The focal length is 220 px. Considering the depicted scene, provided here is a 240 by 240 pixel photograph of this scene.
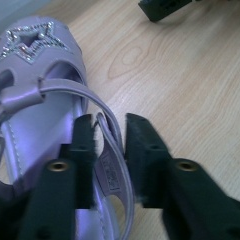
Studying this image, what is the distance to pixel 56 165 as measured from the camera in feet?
0.23

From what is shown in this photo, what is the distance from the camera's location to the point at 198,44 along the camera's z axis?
0.21 metres

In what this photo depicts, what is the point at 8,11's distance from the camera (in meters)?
0.19

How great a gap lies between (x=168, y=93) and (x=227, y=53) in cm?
7.6

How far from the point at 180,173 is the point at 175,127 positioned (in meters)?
0.10

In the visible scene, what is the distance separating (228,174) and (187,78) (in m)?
0.08

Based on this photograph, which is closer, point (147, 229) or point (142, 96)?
point (147, 229)

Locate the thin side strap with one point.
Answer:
(114, 145)

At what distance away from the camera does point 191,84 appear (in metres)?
0.19

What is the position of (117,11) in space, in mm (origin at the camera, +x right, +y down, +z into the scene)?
(-3, -110, 221)

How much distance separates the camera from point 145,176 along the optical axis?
0.08m

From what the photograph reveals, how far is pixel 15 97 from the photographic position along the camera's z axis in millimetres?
77

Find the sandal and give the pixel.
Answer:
[35,115]

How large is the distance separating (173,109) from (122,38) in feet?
0.27

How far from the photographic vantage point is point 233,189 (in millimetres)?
155

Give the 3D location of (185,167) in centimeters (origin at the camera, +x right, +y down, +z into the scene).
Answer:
(2.1, 1.6, 7.5)

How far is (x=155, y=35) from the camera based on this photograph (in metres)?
0.21

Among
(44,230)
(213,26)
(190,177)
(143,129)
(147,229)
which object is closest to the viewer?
(44,230)

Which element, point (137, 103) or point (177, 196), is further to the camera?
point (137, 103)
